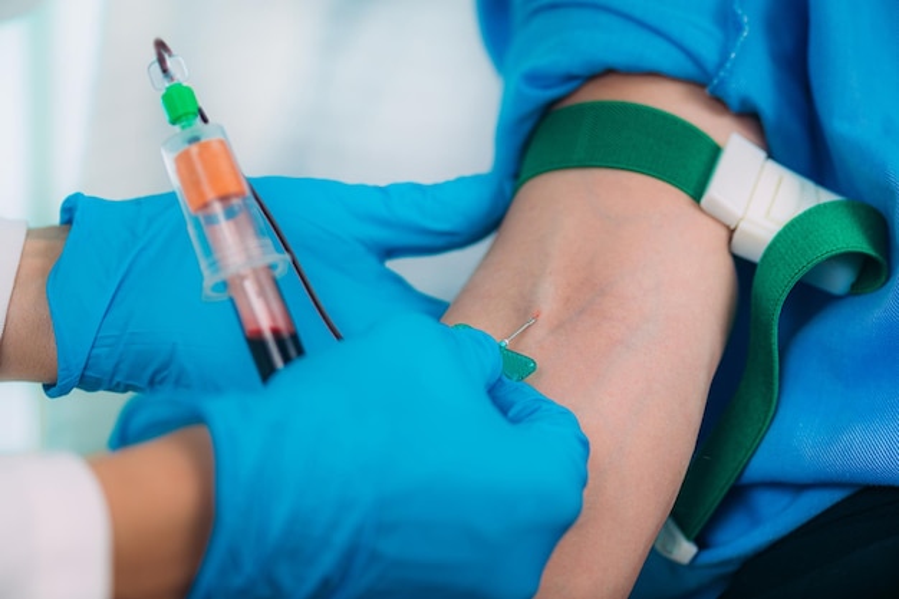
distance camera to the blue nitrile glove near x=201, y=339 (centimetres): 45.2
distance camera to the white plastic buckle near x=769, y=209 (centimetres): 45.2
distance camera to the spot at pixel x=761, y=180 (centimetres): 45.7
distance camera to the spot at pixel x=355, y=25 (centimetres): 62.1
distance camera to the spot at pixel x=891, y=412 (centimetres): 42.5
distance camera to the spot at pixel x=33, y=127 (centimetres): 59.7
